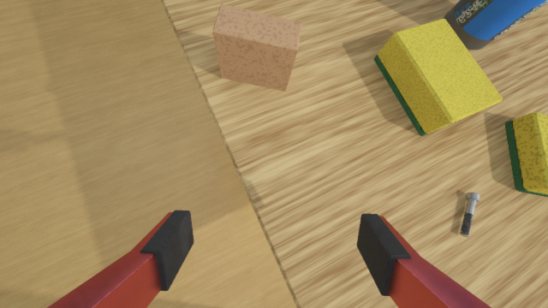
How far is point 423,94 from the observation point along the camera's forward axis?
190 mm

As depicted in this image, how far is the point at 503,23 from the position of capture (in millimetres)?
214

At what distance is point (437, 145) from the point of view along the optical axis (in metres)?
0.208

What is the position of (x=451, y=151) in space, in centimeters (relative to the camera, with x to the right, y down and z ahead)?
(17.4, -0.2, 20.8)

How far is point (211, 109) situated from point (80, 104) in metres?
1.047

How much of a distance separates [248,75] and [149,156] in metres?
0.839

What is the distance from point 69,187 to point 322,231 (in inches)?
40.69

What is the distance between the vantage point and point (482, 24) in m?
0.221

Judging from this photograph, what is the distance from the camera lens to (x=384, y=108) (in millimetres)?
213

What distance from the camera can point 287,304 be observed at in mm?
782

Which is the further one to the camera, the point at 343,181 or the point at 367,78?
the point at 367,78

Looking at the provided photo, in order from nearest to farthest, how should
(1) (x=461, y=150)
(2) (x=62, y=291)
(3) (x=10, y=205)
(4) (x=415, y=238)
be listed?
1. (4) (x=415, y=238)
2. (1) (x=461, y=150)
3. (2) (x=62, y=291)
4. (3) (x=10, y=205)

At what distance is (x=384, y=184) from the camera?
19.2 cm

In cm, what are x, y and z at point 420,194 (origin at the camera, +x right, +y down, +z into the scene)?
(13.3, 3.7, 19.3)

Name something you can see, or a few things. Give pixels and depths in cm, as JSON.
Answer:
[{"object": "bolt", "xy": [469, 213], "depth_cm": 18.6}, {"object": "sponge", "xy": [434, 76], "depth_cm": 18.5}, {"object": "box", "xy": [255, 46], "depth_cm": 15.7}]

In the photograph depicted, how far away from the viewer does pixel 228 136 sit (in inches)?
7.39

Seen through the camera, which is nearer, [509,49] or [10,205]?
[509,49]

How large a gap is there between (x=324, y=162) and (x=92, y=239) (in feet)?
3.148
